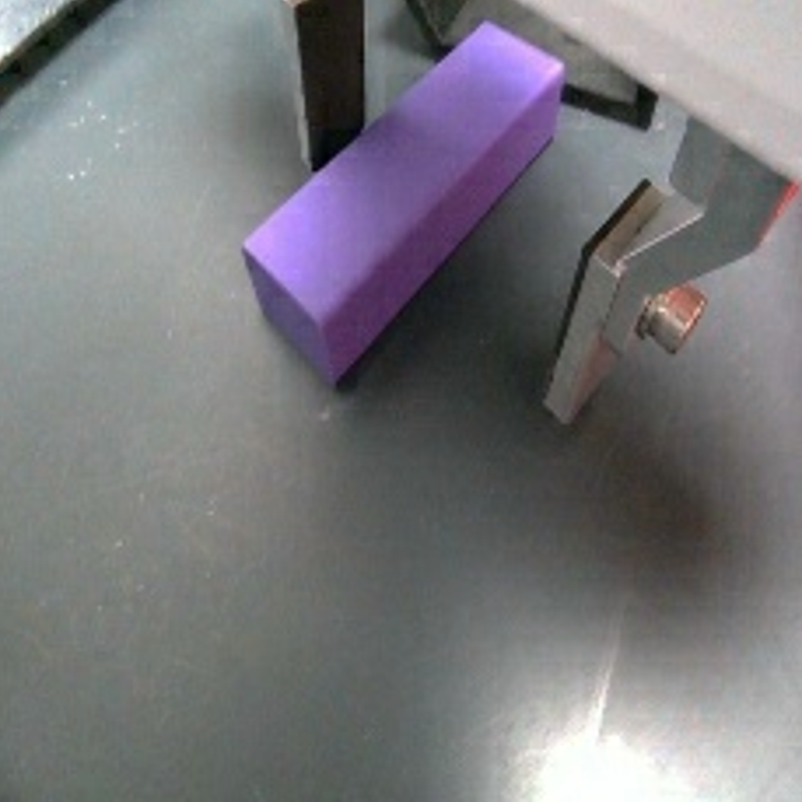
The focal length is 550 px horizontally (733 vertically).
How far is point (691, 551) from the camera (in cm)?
11.8
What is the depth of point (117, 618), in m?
0.119
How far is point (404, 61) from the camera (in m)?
0.208
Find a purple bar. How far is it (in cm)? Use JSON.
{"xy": [348, 250], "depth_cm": 13.6}
